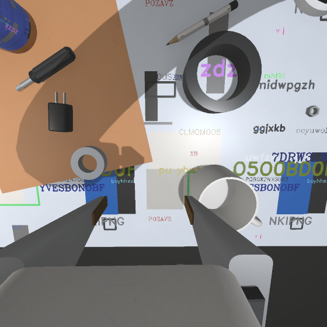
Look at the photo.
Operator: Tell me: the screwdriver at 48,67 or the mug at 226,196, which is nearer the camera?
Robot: The screwdriver, it seems.
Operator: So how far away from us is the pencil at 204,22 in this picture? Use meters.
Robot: 0.302 m, roughly.
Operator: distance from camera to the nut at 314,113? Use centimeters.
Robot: 33.6 cm.
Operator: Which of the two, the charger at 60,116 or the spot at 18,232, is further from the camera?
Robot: The spot at 18,232.
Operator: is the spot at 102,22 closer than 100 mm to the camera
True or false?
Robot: False.
